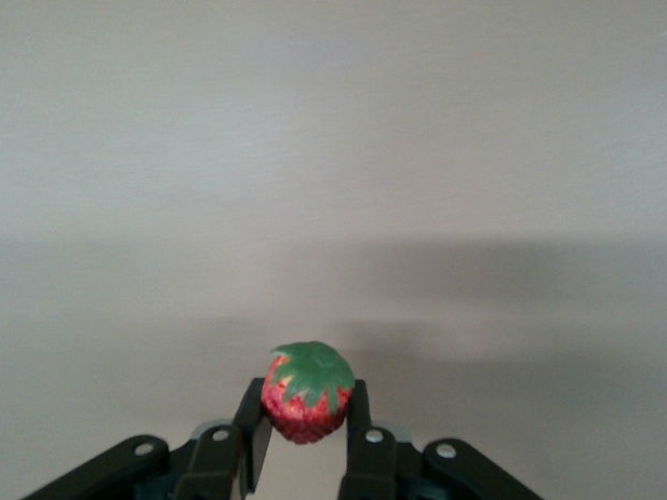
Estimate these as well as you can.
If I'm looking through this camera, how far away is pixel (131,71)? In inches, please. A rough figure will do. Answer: 8 in
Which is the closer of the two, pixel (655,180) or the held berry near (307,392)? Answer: the held berry near (307,392)
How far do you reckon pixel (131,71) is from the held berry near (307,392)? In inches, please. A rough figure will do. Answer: 7 in
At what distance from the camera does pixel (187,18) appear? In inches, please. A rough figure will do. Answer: 8 in
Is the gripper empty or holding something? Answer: The gripper is holding a strawberry between its fingers.
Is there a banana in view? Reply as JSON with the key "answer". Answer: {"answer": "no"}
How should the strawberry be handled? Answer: Grip it gently by its sides so that it isn't squashed or dropped.
